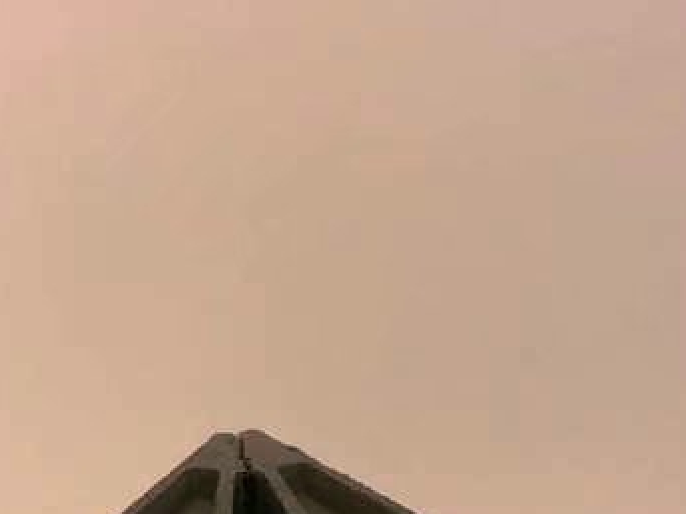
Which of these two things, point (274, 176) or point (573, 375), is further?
point (573, 375)

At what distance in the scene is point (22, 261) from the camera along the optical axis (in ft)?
1.583

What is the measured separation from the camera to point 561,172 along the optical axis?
0.522 metres

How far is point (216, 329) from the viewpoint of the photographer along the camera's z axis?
51.0cm

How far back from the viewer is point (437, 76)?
1.637 ft

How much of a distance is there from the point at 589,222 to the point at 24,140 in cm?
32.6

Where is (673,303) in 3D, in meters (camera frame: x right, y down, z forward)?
(0.191, 0.029, 0.553)

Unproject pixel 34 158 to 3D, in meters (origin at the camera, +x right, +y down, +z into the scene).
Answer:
(-0.174, -0.057, 0.471)

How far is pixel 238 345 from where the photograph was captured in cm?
51.4

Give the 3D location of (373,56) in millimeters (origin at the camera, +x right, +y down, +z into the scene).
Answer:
(14, -109, 491)

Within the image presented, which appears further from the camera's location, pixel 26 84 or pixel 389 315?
pixel 389 315

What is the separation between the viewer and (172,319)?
1.655ft

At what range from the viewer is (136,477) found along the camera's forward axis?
1.712 ft

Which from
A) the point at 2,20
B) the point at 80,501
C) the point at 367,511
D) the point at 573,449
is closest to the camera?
the point at 367,511

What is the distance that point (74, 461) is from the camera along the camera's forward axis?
1.684 ft

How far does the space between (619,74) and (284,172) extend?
0.624 feet

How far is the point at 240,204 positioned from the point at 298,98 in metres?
0.067

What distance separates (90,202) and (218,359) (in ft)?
0.396

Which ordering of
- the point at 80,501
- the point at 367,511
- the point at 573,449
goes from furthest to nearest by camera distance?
the point at 573,449, the point at 80,501, the point at 367,511

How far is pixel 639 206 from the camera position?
1.755 feet

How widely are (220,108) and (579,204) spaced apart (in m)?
0.212

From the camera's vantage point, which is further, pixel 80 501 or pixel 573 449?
pixel 573 449

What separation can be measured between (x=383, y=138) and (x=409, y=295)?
0.094 metres
